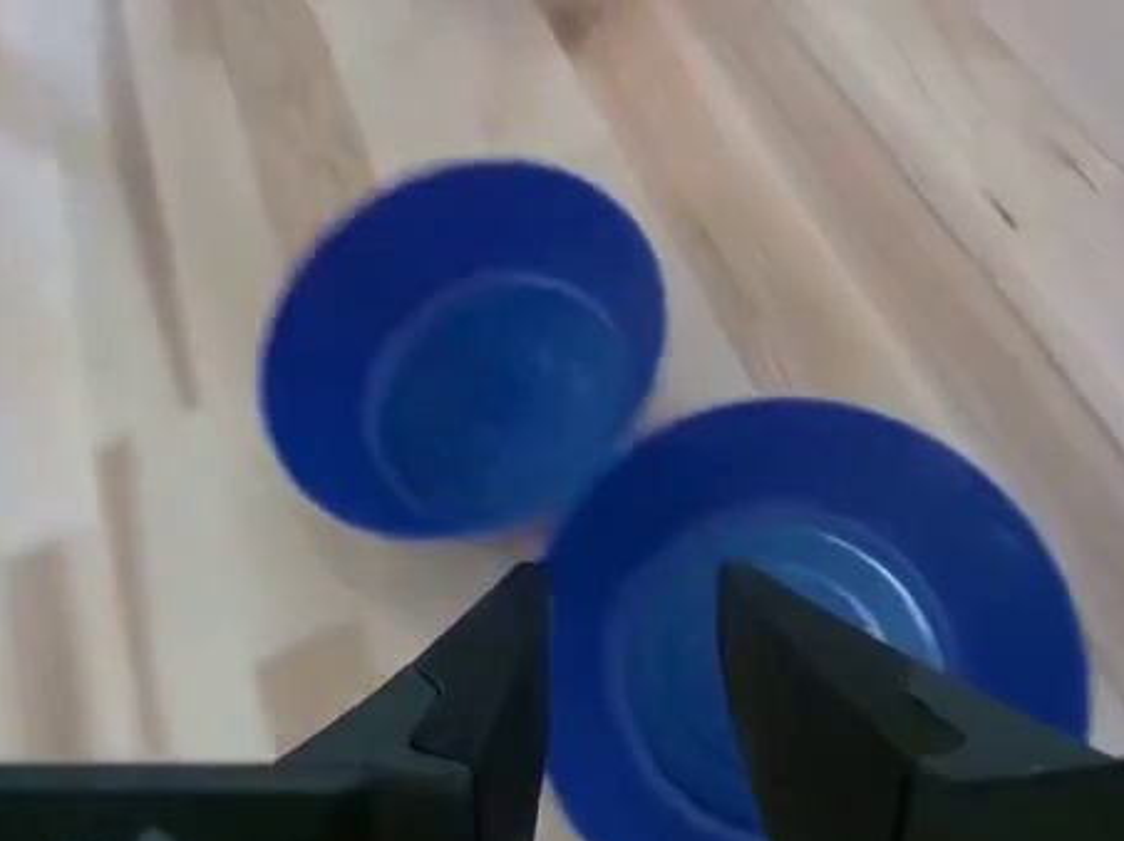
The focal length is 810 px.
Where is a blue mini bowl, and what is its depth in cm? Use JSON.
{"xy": [467, 336], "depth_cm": 27.3}
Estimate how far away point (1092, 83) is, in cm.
25.7
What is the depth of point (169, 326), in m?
0.309
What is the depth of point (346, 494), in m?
0.234
